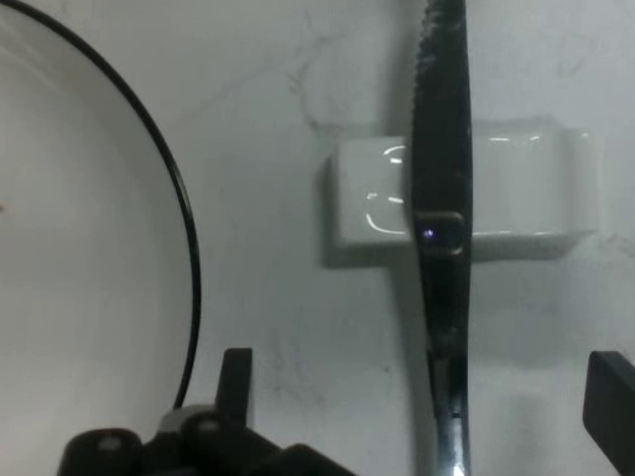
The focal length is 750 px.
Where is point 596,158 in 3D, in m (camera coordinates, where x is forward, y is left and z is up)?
(0.211, -0.077, 0.022)

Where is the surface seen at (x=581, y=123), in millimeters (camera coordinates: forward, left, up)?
(226, -78, 34)

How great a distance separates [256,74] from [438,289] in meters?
0.09

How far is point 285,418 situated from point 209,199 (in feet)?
0.23

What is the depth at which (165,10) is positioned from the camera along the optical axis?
232mm

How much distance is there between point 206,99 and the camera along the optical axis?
8.99 inches

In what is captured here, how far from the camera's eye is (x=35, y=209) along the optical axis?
0.731 feet

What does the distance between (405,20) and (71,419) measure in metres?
0.15

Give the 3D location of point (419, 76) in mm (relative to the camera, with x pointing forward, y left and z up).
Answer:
(211, -28, 45)

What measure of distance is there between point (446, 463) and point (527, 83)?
114mm

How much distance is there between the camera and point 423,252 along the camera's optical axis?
0.681 ft

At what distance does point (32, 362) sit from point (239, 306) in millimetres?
62

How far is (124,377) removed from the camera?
216 millimetres

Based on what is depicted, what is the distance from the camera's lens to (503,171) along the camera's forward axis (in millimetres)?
212

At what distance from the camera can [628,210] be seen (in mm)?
223

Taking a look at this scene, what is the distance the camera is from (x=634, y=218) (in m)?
0.22

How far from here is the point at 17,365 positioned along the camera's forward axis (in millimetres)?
217
